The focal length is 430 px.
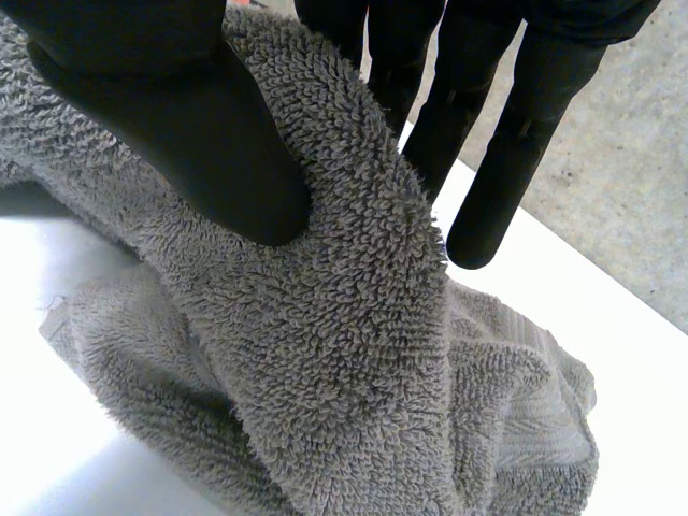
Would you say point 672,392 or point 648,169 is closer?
point 672,392

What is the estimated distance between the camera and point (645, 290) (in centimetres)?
58.2

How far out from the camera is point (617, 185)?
22.44 inches

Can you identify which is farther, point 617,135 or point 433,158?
point 617,135

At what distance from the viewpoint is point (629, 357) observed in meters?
0.414

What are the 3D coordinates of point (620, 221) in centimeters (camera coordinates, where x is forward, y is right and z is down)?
(57.9, 38.7, -4.5)

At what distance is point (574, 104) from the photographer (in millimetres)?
574

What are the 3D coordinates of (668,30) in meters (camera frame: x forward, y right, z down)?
(0.504, 0.393, -0.269)

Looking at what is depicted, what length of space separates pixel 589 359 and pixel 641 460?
9.3 centimetres

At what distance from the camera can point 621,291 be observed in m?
0.571

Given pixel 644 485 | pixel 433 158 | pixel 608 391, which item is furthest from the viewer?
pixel 608 391

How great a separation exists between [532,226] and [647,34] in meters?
0.266

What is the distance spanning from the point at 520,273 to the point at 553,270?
8.8 centimetres

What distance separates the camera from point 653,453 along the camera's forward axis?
0.994 feet

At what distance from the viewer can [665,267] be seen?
1.845ft

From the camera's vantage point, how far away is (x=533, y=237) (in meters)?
0.562

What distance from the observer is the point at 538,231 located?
0.592 meters

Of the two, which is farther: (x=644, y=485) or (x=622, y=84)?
(x=622, y=84)

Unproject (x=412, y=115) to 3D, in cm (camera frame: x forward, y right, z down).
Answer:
(70.0, 11.9, -23.0)

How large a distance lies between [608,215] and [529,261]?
0.659 feet

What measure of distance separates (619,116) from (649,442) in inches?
16.61

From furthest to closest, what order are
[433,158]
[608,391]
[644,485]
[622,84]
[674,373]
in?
1. [622,84]
2. [674,373]
3. [608,391]
4. [644,485]
5. [433,158]

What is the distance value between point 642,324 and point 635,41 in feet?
1.150
